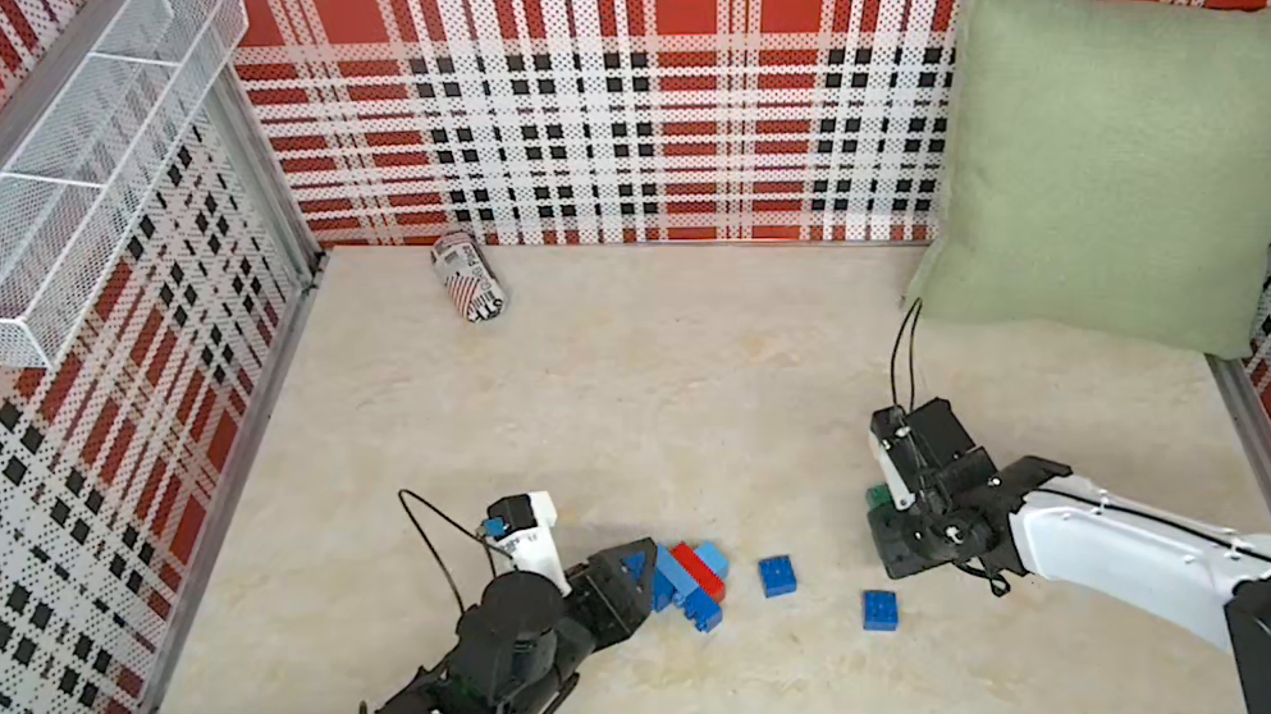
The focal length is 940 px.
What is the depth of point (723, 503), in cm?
100.1
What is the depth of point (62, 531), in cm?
81.5
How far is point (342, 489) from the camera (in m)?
1.019
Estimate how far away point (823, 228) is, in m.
1.278
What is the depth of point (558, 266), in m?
1.259
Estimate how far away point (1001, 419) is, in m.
1.073
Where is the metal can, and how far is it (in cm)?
(462, 264), 118.5 cm
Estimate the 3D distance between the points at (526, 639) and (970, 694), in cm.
45.7
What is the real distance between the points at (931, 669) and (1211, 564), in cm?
42.4
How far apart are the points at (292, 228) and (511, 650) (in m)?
0.781
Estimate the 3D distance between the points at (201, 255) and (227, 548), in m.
0.327
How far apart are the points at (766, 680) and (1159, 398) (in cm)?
57.6
